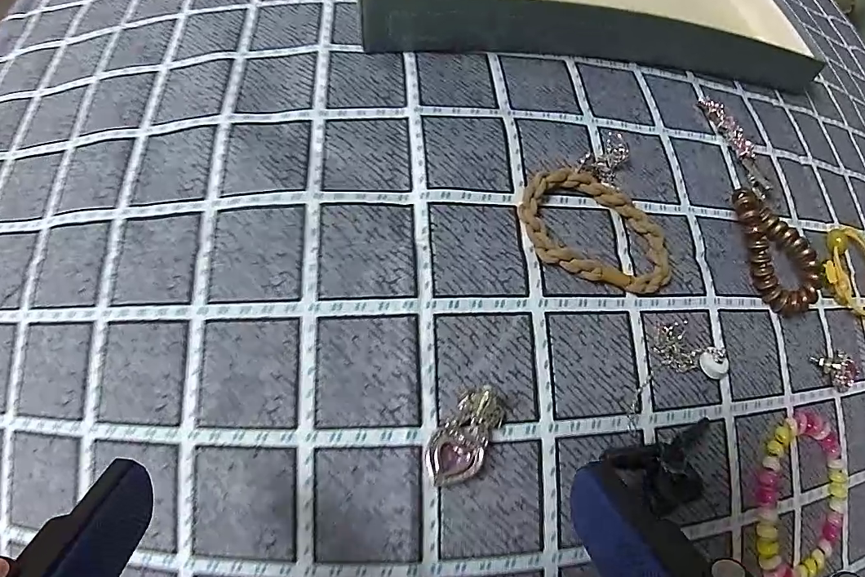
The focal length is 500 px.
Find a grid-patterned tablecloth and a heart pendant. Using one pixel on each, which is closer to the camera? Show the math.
Grid-patterned tablecloth: pixel (224, 268), depth ≈ 17.4 cm
Heart pendant: pixel (461, 451), depth ≈ 14.9 cm
Depths: 14.9 < 17.4
Closer: heart pendant
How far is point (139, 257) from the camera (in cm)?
17.6
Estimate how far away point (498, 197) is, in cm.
18.1
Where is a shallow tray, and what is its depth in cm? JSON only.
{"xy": [583, 31], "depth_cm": 19.0}
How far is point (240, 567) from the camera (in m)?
0.142
